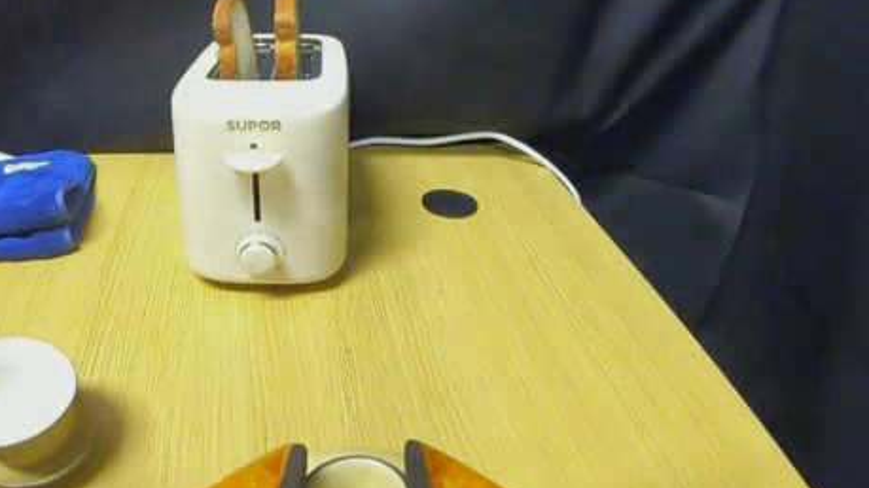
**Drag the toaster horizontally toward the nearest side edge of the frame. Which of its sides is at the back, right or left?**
Right.

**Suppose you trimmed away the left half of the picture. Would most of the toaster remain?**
No.

